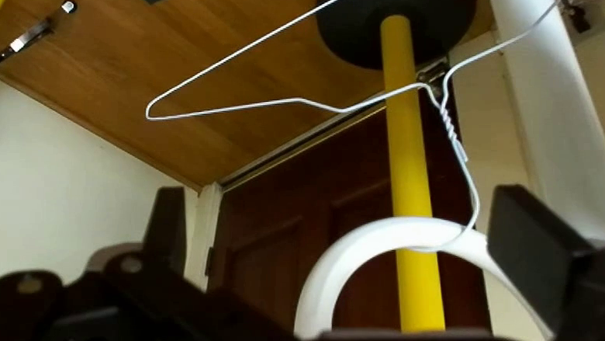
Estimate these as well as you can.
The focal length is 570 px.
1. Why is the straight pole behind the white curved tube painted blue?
That pole is yellow, not blue.
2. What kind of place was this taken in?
It looks like indoors, with pale walls, a dark wooden door and a wood-panelled surface overhead.
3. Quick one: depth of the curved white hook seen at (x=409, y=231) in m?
0.3
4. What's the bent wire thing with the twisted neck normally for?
It's a hanger, used for hanging up clothes.
